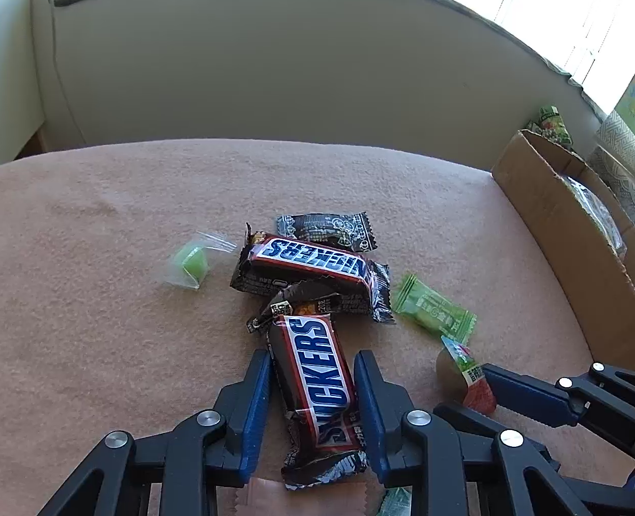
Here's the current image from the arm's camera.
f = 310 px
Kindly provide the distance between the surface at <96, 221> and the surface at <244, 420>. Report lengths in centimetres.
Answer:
The surface at <244, 420> lies at a distance from the surface at <96, 221> of about 14.4 centimetres.
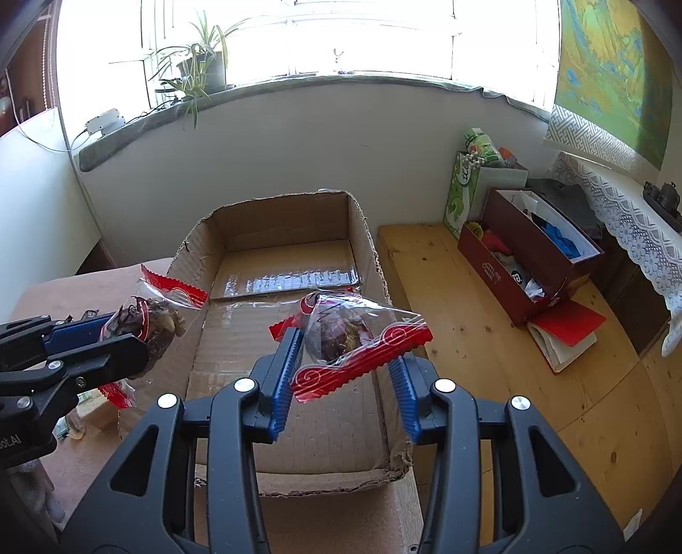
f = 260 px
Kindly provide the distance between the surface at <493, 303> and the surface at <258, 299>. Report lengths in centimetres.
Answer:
The surface at <258, 299> lies at a distance from the surface at <493, 303> of about 53.5 centimetres.
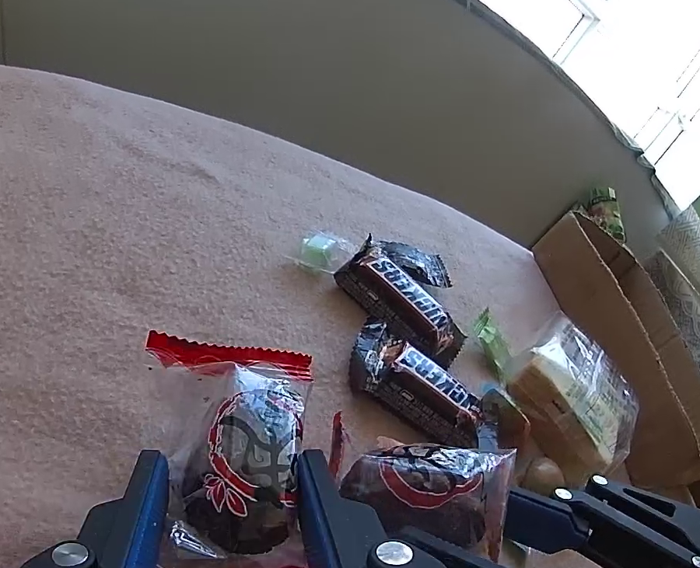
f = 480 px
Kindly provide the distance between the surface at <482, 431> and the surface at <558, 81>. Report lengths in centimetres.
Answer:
The surface at <558, 81> lies at a distance from the surface at <482, 431> of about 77.6 centimetres.
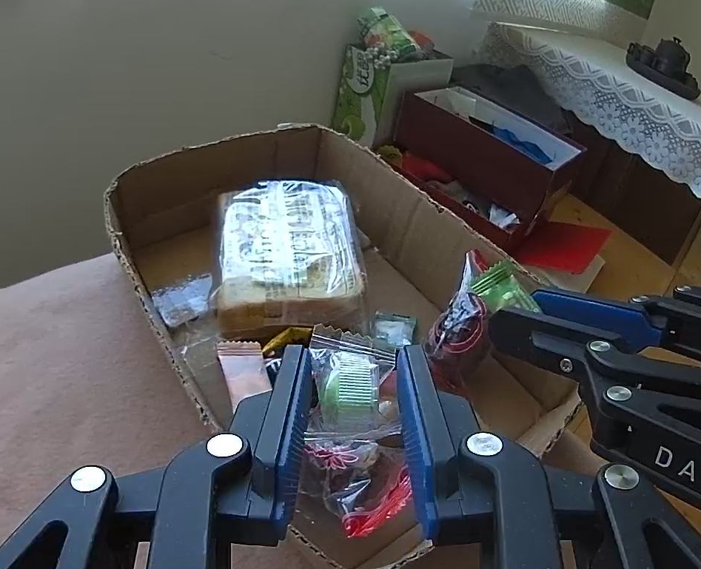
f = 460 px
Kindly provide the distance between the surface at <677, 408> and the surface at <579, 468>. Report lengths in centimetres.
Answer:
The surface at <579, 468> lies at a distance from the surface at <677, 408> of about 15.1 centimetres.
